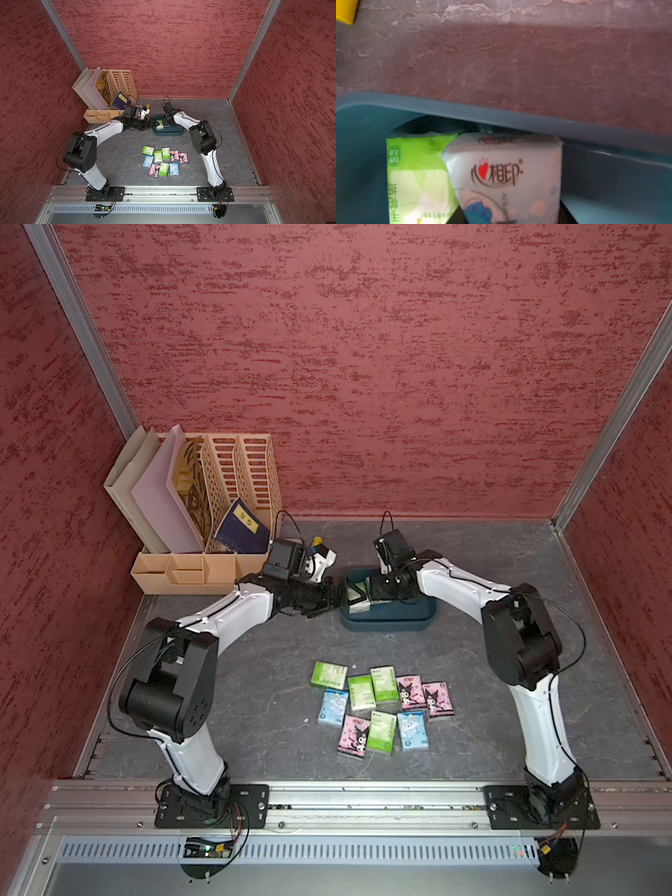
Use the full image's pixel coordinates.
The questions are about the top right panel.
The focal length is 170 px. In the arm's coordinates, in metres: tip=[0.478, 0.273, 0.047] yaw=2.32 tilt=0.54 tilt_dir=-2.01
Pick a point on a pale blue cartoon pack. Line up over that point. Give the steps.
Pale blue cartoon pack: at (505, 186)
Going straight down, the gripper lands at: (509, 208)
Error right in the picture ≈ 0.004 m
Error up in the picture ≈ 0.022 m
Picture right, in the arm's axes = (cos(yaw), sin(yaw)) = (cos(2.32), sin(2.32)) = (-0.681, 0.732)
Picture up, in the arm's axes = (-sin(yaw), cos(yaw)) = (-0.732, -0.681)
Move = error right × picture right + error up × picture up = 0.004 × (-0.681, 0.732) + 0.022 × (-0.732, -0.681) = (-0.019, -0.012) m
Goal = tip + move = (0.478, 0.273) + (-0.019, -0.012) = (0.459, 0.261) m
Length of the move = √((-0.019)² + (-0.012)²) = 0.022 m
Lined up before moving (within 0.02 m)? 0.022 ≥ 0.02, so no
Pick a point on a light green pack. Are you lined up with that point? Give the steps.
Light green pack: at (413, 186)
Going straight down, the gripper lands at: (509, 208)
Error right in the picture ≈ -0.060 m
Error up in the picture ≈ 0.008 m
Picture right, in the arm's axes = (cos(yaw), sin(yaw)) = (cos(2.32), sin(2.32)) = (-0.681, 0.732)
Picture up, in the arm's axes = (-sin(yaw), cos(yaw)) = (-0.732, -0.681)
Move = error right × picture right + error up × picture up = -0.060 × (-0.681, 0.732) + 0.008 × (-0.732, -0.681) = (0.035, -0.049) m
Goal = tip + move = (0.478, 0.273) + (0.035, -0.049) = (0.513, 0.224) m
Length of the move = √(0.035² + (-0.049)²) = 0.060 m
Lined up (within 0.02 m)? 0.060 ≥ 0.02, so no
